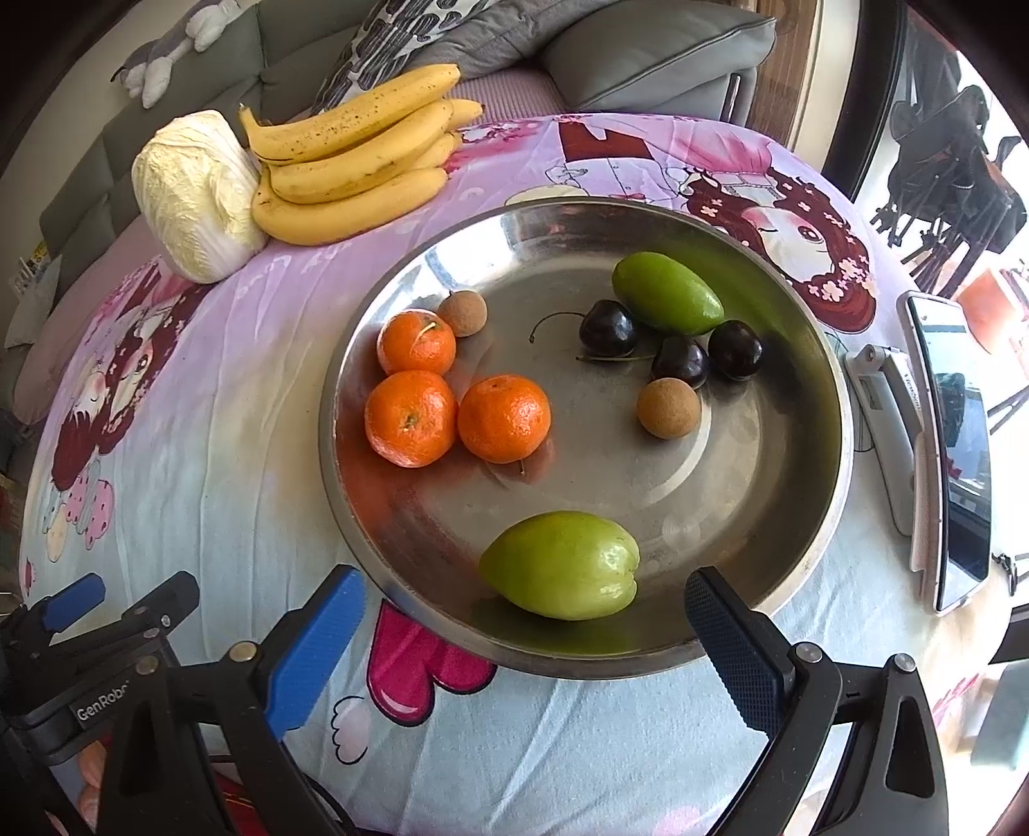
With the green fruit located at (561, 564) as reference, camera depth of the small brown longan: farther.
Left/right direction to push the small brown longan to the round steel tray located at (804, 515): right.
Carrying the green fruit located at (561, 564) to the round steel tray located at (804, 515) means a horizontal move to the right in the frame.
